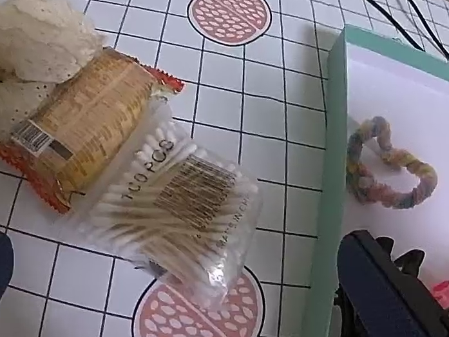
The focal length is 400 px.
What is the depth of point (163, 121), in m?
0.214
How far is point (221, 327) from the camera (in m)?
0.175
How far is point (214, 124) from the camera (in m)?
0.237
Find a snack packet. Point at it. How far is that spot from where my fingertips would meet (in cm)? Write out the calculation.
Where the fingertips would meet: pixel (171, 224), depth ≈ 13.1 cm
Snack packet: pixel (65, 145), depth ≈ 18.9 cm
Forward = object depth - fingertip depth = 18.9 - 13.1 = 5.8 cm
Right of the fingertips ≈ -5.2 cm
Down from the fingertips ≈ -2.3 cm
Distance = √(forward² + right² + down²) = √(5.8² + (-5.2)² + (-2.3)²) = 8.1 cm
